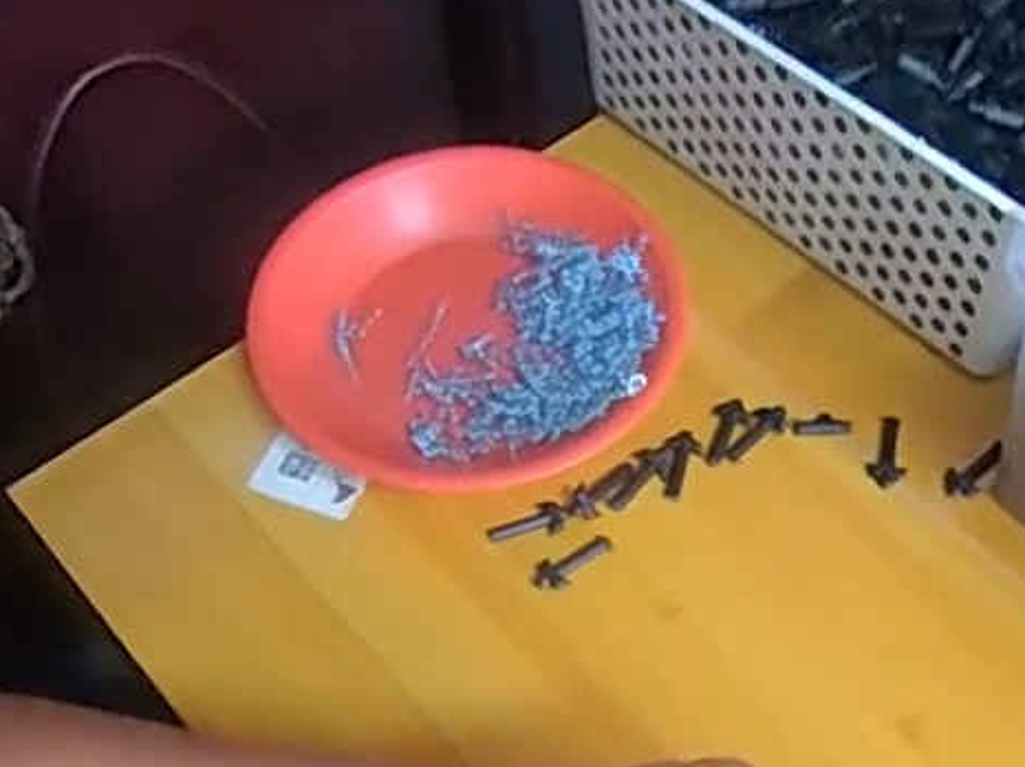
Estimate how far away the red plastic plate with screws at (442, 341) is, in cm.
58.0
